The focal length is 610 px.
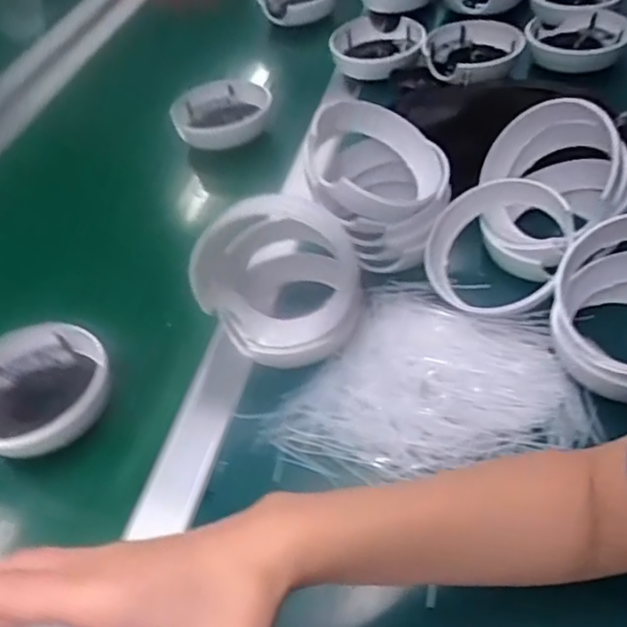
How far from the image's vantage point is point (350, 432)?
44.5 cm

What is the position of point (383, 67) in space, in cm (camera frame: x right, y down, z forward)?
(8.4, -29.4, 76.3)

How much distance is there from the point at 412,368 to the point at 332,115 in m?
0.241

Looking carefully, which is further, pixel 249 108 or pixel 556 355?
pixel 249 108

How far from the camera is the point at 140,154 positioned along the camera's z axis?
61.12 inches

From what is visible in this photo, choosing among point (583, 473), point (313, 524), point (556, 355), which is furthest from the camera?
point (556, 355)

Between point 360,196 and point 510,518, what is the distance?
285 millimetres

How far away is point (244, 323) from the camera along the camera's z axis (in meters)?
0.498

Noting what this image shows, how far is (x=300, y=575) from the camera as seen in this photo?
246 millimetres

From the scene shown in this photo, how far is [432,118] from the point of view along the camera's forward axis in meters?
0.626

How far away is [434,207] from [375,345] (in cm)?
12.3

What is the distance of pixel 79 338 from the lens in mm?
519

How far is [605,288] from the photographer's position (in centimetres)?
49.5

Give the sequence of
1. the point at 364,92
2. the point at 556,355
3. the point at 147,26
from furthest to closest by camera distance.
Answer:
the point at 147,26 > the point at 364,92 > the point at 556,355

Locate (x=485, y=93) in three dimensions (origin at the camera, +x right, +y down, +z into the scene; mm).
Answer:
(164, -208, 604)

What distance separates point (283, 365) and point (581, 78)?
0.515 m

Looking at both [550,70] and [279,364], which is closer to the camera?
[279,364]

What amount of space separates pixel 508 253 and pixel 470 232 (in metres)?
0.071

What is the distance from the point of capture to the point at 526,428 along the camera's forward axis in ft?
1.405

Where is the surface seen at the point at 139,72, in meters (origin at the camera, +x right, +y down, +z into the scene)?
(-0.397, -0.548, 1.460)

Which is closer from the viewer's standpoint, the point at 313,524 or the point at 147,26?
the point at 313,524

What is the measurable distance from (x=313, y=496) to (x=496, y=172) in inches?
15.63

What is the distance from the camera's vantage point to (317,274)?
1.849 feet
